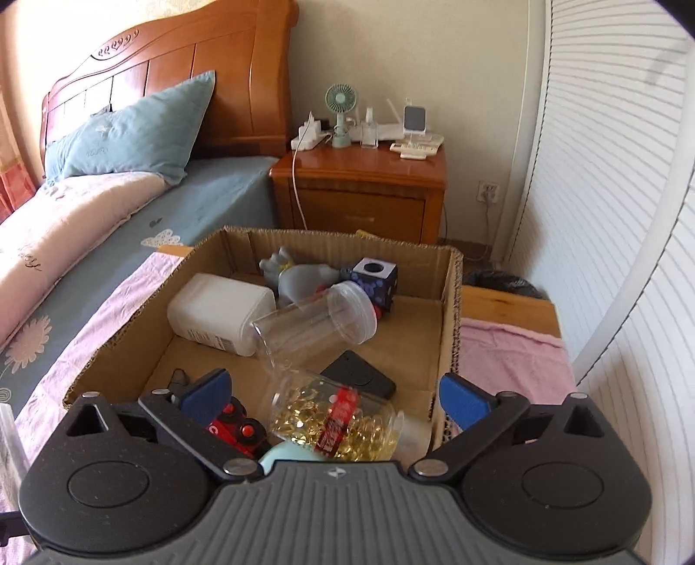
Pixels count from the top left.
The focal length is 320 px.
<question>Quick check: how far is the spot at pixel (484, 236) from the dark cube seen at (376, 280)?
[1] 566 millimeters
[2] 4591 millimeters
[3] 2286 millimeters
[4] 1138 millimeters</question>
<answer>4</answer>
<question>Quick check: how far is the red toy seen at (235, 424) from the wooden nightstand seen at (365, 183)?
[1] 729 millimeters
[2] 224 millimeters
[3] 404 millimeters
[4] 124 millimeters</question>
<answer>1</answer>
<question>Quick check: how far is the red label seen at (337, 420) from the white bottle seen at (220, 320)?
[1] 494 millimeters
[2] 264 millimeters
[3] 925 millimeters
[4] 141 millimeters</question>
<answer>4</answer>
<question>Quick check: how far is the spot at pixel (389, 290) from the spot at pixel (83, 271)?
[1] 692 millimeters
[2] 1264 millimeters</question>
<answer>1</answer>
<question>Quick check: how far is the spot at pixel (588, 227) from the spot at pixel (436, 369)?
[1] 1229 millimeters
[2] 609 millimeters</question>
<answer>2</answer>
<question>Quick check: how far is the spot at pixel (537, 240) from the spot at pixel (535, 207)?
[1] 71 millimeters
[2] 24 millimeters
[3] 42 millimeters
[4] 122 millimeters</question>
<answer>4</answer>
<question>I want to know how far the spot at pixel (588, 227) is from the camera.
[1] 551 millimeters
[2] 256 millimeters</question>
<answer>1</answer>
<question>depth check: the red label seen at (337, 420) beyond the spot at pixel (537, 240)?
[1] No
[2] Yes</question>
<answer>1</answer>
